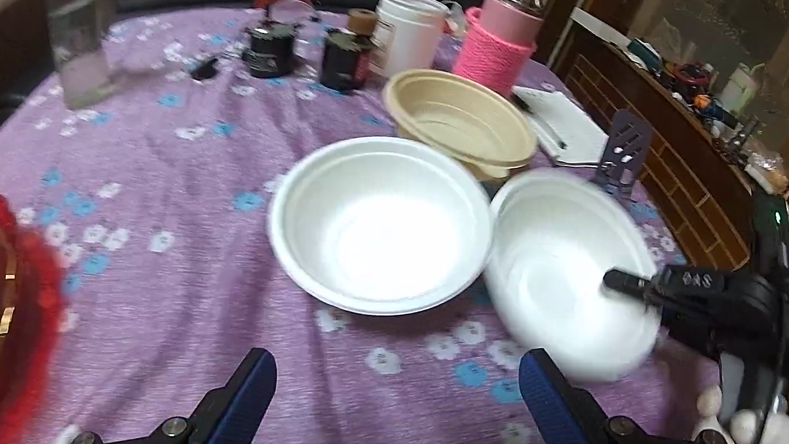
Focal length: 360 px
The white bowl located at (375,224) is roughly 5.4 inches across.
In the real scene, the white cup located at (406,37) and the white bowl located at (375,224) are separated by 10.1 inches, point to point.
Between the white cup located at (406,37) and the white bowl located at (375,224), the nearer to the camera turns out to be the white bowl.
